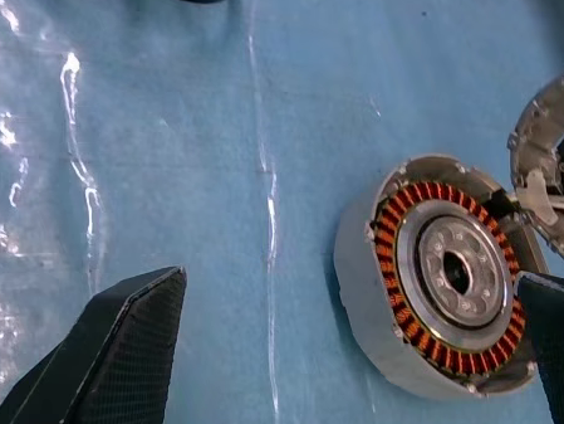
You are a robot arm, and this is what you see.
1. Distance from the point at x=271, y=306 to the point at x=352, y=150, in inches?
Approx. 3.4 in
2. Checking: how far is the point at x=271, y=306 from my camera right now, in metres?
Approx. 0.178 m
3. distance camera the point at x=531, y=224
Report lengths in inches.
Approx. 8.3 in
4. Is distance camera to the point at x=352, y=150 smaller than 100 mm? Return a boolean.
False
